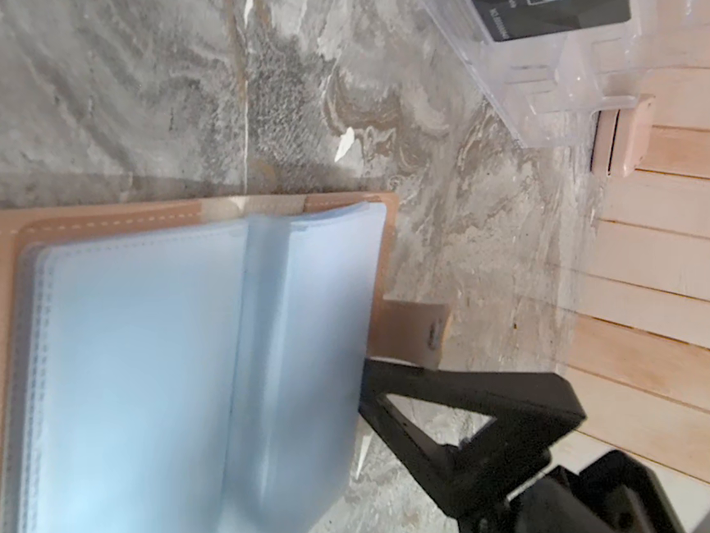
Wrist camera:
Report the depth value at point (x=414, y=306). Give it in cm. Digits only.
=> 21
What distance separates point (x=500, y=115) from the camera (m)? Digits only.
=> 0.31
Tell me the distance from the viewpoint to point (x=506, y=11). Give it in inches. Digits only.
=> 9
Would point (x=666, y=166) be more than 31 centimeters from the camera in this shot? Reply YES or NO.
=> YES.
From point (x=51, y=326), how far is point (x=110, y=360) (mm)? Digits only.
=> 16
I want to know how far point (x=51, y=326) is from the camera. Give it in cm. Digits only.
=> 9
